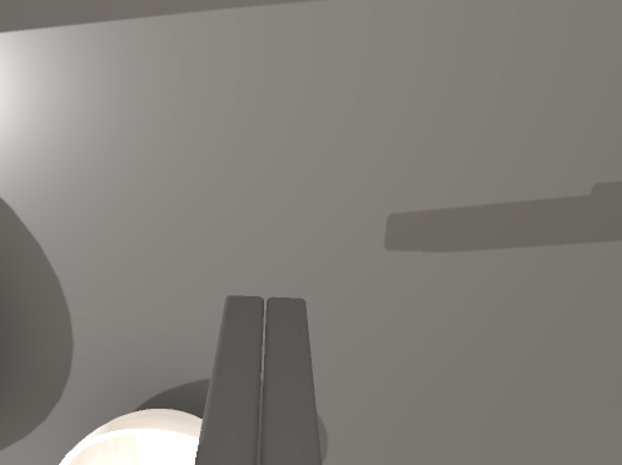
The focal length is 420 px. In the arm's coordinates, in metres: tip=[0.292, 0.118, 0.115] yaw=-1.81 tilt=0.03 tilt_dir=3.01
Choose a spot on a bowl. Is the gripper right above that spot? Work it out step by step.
Bowl: at (124, 458)
Where the gripper would land: (267, 242)
Offset right in the picture ≈ -0.065 m
Offset up in the picture ≈ -0.121 m
Picture right, in the arm's axes = (cos(yaw), sin(yaw)) = (cos(-1.81), sin(-1.81)) = (-0.237, -0.972)
Picture up, in the arm's axes = (-sin(yaw), cos(yaw)) = (0.972, -0.237)
Move = offset right × picture right + offset up × picture up = -0.065 × (-0.237, -0.972) + (-0.121) × (0.972, -0.237) = (-0.102, 0.092) m
New position = tip + move = (0.292, 0.118) + (-0.102, 0.092) = (0.190, 0.210) m
Distance to move = √((-0.102)² + 0.092²) = 0.137 m
Lined up (within 0.02 m)? 0.137 ≥ 0.02, so no
